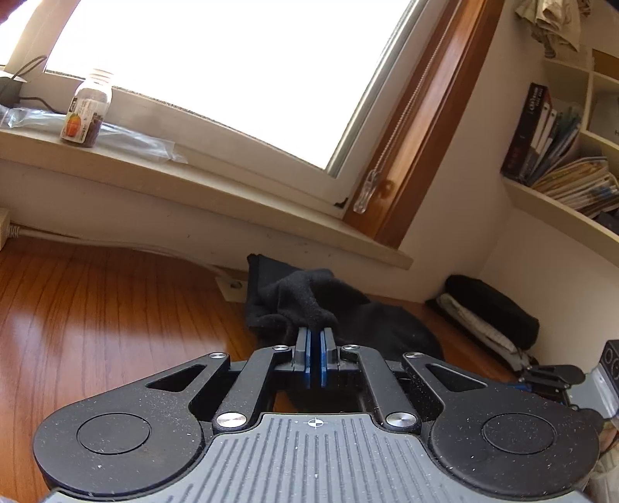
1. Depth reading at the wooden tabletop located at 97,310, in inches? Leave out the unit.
7.7
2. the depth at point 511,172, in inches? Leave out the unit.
27.7
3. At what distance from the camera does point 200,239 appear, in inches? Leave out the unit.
14.6
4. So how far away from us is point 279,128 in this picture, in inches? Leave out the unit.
18.9
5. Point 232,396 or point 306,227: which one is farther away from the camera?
point 306,227
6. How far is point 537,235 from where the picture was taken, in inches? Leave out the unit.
32.2
